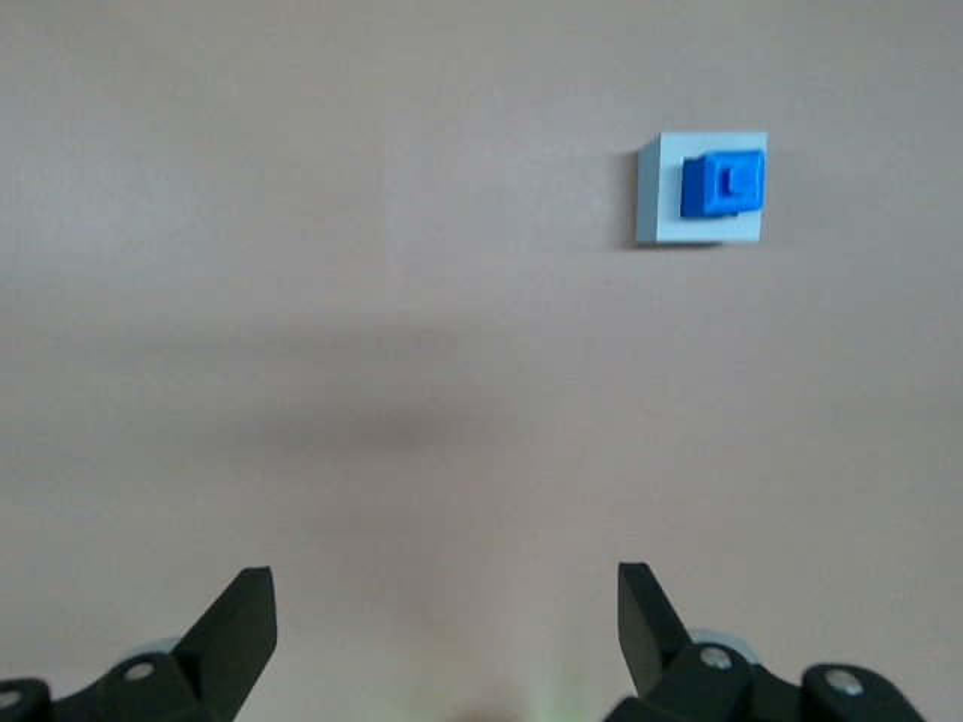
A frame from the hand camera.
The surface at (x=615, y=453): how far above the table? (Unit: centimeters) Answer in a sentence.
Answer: The surface at (x=615, y=453) is 0.0 centimetres above the table.
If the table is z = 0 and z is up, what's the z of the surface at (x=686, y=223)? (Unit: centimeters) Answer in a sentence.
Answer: Relative to the table, the height of the surface at (x=686, y=223) is 7.7 centimetres.
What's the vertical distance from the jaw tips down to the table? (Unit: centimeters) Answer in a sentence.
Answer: The fingertips are 45.6 centimetres off the table.
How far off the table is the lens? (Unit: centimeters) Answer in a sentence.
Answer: The camera is 59.9 centimetres above the table.
